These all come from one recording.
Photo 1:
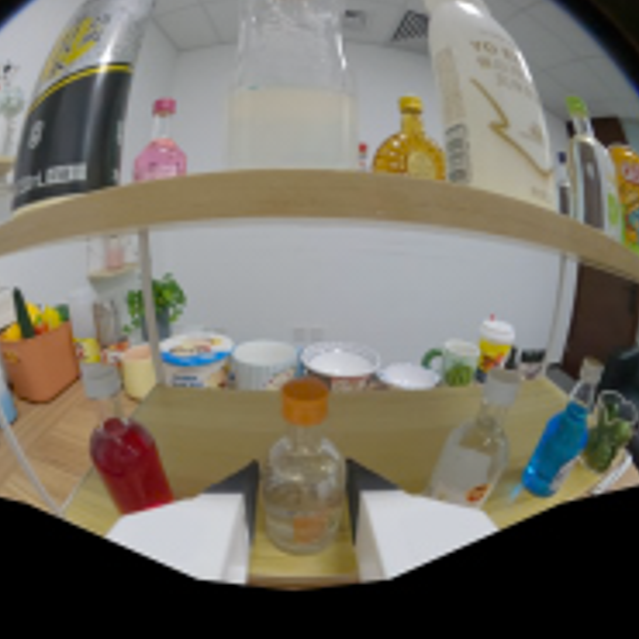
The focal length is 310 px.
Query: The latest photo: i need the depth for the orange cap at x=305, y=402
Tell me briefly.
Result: Its depth is about 0.104 m.
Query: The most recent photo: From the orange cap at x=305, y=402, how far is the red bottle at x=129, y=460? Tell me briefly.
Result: They're about 0.092 m apart.
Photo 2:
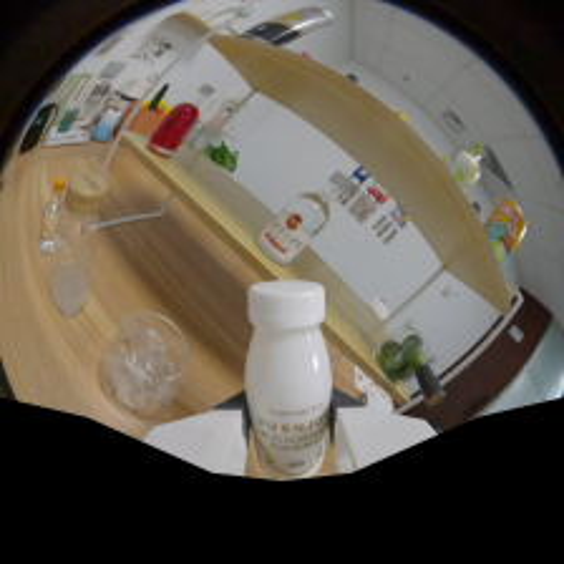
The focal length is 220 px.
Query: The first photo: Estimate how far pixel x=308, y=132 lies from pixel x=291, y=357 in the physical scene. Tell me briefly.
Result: approx 0.487 m
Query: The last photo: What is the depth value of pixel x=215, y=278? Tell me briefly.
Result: It's about 0.399 m away.
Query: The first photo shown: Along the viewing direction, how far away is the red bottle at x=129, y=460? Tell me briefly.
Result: About 0.110 m.
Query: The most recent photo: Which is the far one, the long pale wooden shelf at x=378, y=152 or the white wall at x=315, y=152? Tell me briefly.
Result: The white wall lies farther out.
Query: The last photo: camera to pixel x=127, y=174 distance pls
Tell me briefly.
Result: About 0.393 m.
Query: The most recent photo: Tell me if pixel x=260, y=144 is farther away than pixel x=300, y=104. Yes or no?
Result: yes
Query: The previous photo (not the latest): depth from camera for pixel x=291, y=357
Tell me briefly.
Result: It's 0.546 m away.
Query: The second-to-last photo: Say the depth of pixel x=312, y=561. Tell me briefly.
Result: Looks like 0.119 m.
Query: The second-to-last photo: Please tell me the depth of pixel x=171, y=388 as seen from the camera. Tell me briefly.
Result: Approximately 0.282 m.
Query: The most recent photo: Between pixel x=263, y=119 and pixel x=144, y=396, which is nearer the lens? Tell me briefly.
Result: Pixel x=144, y=396, it seems.
